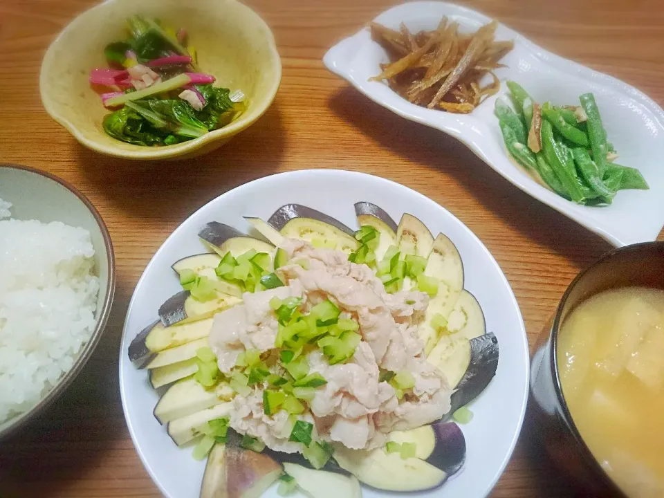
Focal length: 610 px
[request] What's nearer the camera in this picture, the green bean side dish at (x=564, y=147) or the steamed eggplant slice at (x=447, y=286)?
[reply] Between the green bean side dish at (x=564, y=147) and the steamed eggplant slice at (x=447, y=286), the one closer to the camera is the steamed eggplant slice.
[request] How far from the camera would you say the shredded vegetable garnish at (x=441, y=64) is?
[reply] The image puts the shredded vegetable garnish at (x=441, y=64) at a depth of 35.8 cm.
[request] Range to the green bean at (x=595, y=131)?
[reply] The distance between the lens and the green bean at (x=595, y=131) is 33.4 cm.
